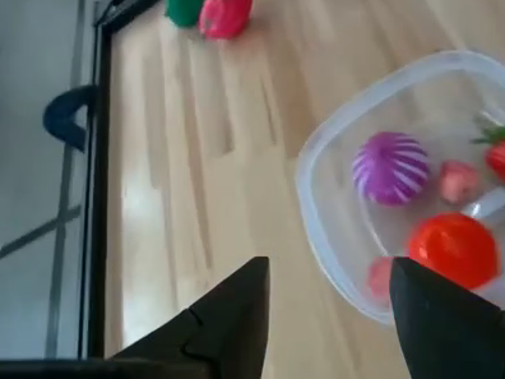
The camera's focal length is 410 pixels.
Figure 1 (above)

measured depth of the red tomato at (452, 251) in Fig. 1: 23 centimetres
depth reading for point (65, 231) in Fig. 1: 215 centimetres
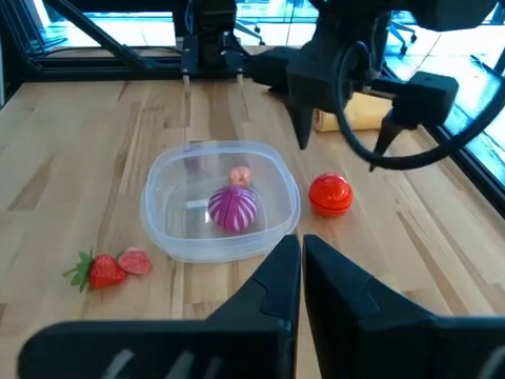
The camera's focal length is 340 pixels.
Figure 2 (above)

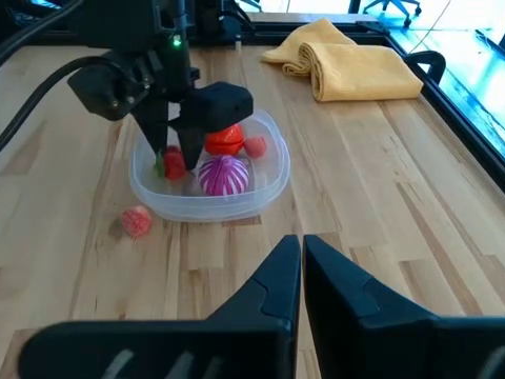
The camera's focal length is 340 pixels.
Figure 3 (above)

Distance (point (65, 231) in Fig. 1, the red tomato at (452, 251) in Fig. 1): 219 centimetres
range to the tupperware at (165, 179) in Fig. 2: 47 centimetres
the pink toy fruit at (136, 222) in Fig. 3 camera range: 36 centimetres
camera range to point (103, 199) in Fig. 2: 44 centimetres
